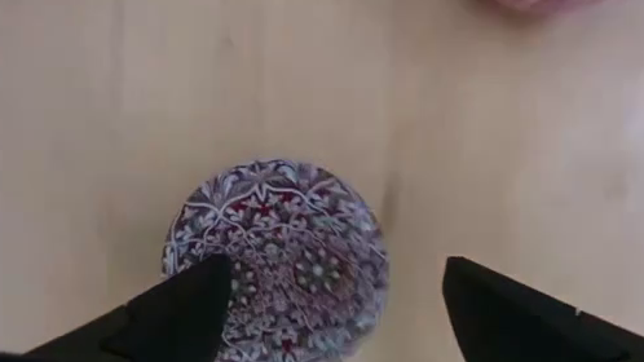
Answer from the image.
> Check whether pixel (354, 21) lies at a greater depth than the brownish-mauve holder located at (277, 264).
Yes
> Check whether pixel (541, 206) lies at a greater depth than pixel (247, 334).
Yes
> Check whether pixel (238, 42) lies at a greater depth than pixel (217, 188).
Yes
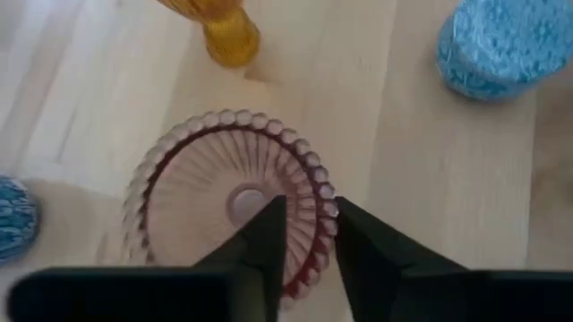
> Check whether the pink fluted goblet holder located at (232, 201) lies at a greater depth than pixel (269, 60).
No
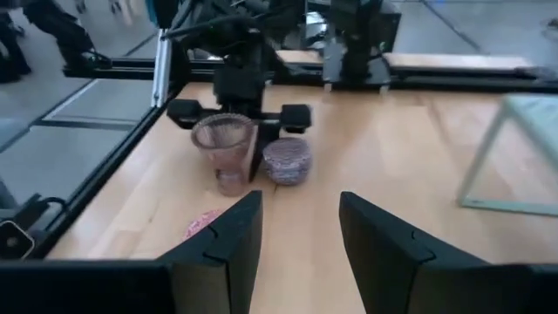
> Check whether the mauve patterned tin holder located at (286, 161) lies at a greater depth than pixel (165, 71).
No
